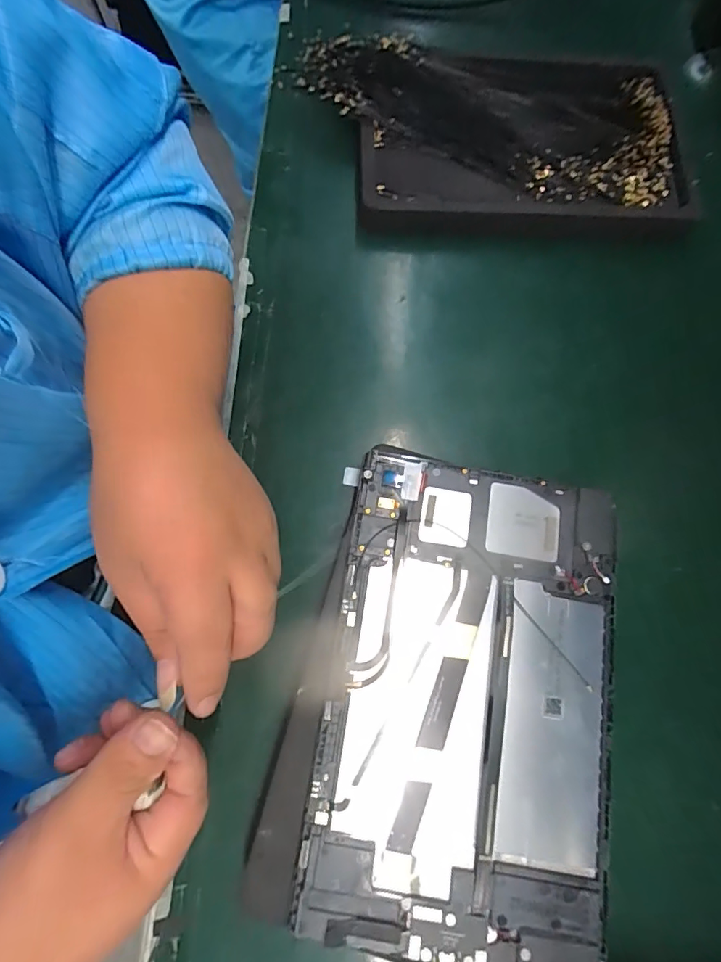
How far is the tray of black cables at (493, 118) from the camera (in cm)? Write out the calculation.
Edge pixels: (295, 88), (666, 90)
True size ≈ 27.6 cm
Size in pixels = √((666 − 295)² + (90 − 88)²) = 371 px
Focal length ≈ 480 px
Depth = focal length × true size ÷ size in pixels = 480 × 27.6 ÷ 371 = 35.7 cm
